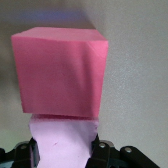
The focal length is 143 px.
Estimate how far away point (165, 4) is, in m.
0.13
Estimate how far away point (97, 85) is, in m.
0.10
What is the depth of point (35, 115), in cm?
11.8
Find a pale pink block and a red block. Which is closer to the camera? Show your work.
Pale pink block: at (62, 138), depth: about 12.0 cm
Red block: at (60, 78), depth: about 9.8 cm
Comparison: 9.8 < 12.0
Closer to the camera: red block
